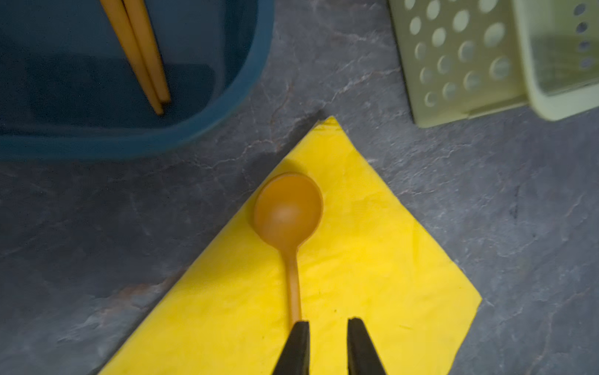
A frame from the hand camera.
**Question:** Relative to the camera, is the point at (577,234) nearer than the point at (97,42)?
**Answer:** no

**Question:** How far back from the lens is the point at (383,194)? Tell me briefly.
**Answer:** Maybe 172 mm.

**Question:** Need depth of the point at (31,234) from the camera. Tell me briefly.
**Answer:** 127 mm.

**Question:** what is distance of the point at (76,21) to the camera
Answer in a sentence.
**Answer:** It's roughly 127 mm from the lens.

**Question:** Give the 3D distance separating the point at (241,228) and the point at (76,21). Answer in a sentence.
**Answer:** They're about 118 mm apart.

**Question:** What depth does the camera see the point at (119,289) at? Tell me briefly.
**Answer:** Approximately 135 mm.

